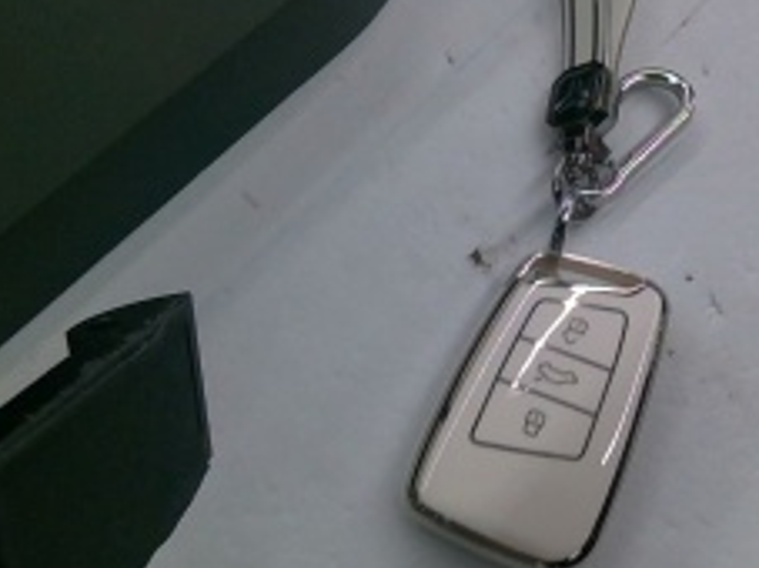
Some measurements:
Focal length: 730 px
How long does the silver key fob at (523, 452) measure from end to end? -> 70mm
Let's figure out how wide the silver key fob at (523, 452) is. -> 38mm
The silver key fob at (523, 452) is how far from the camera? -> 146mm
